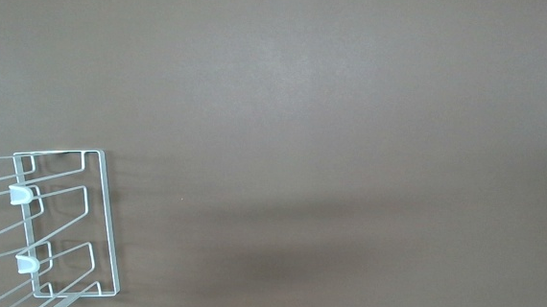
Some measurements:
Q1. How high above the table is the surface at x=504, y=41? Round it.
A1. Approx. 0 centimeters

